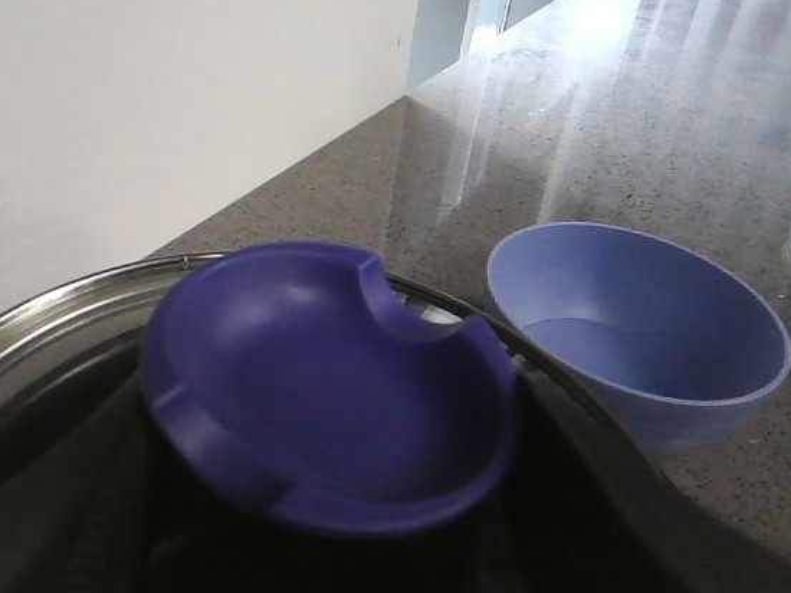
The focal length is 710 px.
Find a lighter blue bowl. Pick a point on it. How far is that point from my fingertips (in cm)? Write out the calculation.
Where the fingertips would meet: pixel (342, 420), depth ≈ 11.6 cm
Lighter blue bowl: pixel (662, 333), depth ≈ 42.2 cm
Ahead = object depth - fingertip depth = 42.2 - 11.6 = 30.6 cm
Right of the fingertips ≈ 18.8 cm
Down from the fingertips ≈ 3.4 cm
Total distance = √(ahead² + right² + down²) = √(30.6² + 18.8² + 3.4²) = 36.1 cm
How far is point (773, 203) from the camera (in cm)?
62.7
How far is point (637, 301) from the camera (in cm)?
43.1
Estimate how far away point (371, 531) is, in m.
0.095
